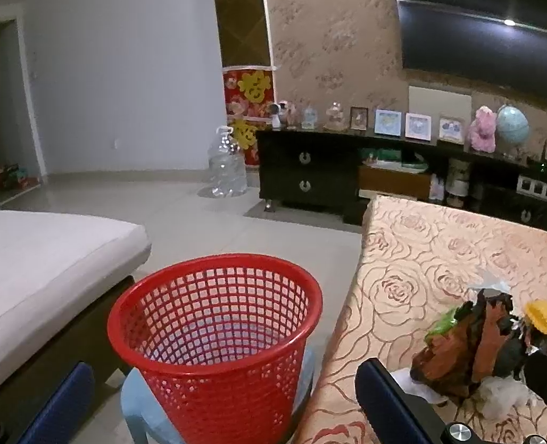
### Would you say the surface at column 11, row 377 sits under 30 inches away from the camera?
Yes

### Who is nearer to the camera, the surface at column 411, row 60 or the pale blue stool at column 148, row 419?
The pale blue stool at column 148, row 419

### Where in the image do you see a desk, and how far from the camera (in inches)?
column 409, row 260, 20 inches

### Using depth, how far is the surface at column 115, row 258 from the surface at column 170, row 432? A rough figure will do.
13 inches

